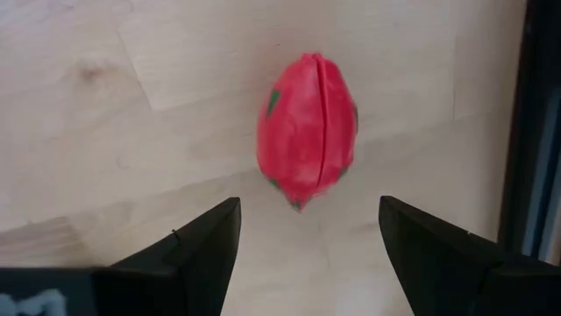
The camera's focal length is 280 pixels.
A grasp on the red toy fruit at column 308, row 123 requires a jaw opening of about 5.2 centimetres.
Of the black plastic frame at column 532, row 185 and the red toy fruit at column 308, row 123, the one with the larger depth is the black plastic frame.
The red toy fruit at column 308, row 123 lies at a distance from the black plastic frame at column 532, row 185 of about 16.5 centimetres.
